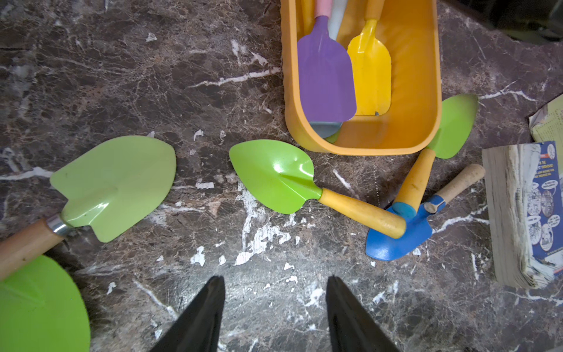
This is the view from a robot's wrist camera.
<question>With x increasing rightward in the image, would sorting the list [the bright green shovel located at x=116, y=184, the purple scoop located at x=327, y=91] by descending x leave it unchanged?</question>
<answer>no</answer>
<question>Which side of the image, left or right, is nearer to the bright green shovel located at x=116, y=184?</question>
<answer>left</answer>
